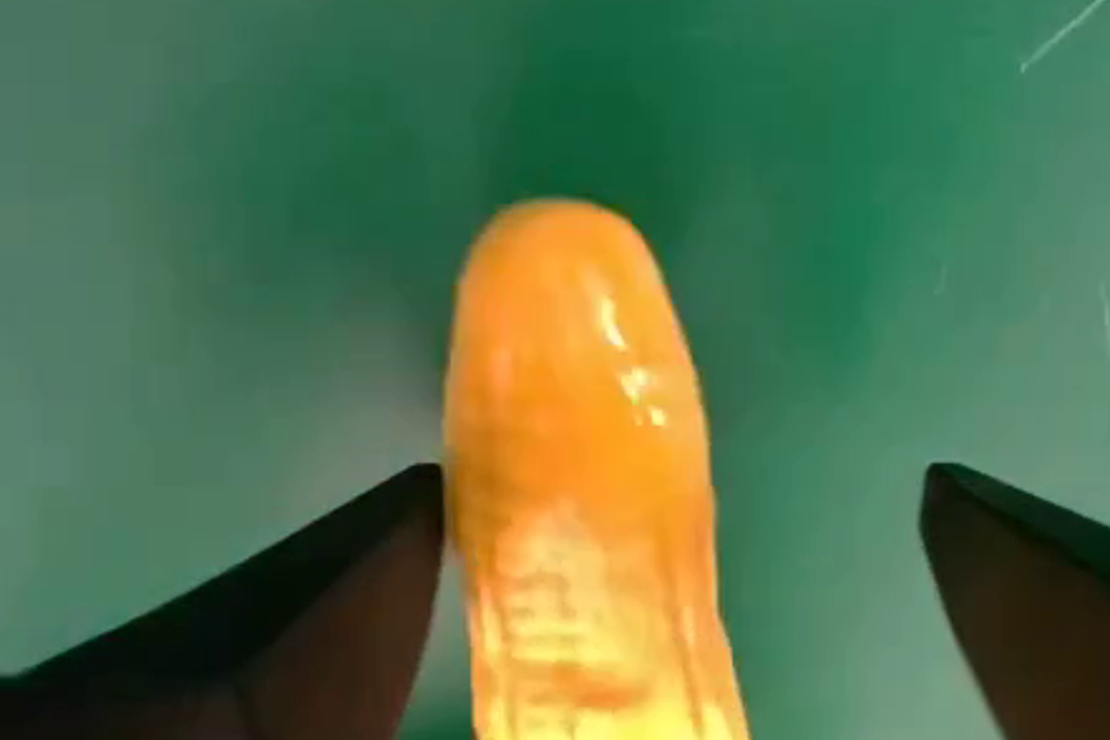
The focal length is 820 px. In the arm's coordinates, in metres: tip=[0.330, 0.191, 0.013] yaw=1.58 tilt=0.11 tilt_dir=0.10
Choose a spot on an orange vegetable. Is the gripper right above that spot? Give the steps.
Orange vegetable: pixel (580, 502)
Spot straight below the gripper: (705, 510)
Error right in the image ~ -0.017 m
Error up in the image ~ 0.010 m
Image right, in the arm's axes = (cos(yaw), sin(yaw)) = (cos(1.58), sin(1.58)) = (-0.009, 1.000)
Image up, in the arm's axes = (-sin(yaw), cos(yaw)) = (-1.000, -0.009)
Move = error right * image right + error up * image up = -0.017 * (-0.009, 1.000) + 0.010 * (-1.000, -0.009) = (-0.010, -0.017) m
Target = tip + move = (0.330, 0.191) + (-0.010, -0.017) = (0.320, 0.174) m
Length of the move = sqrt((-0.010)**2 + (-0.017)**2) = 0.01972 m
Lined up (within 0.02 m)? 0.01972 < 0.02, so yes
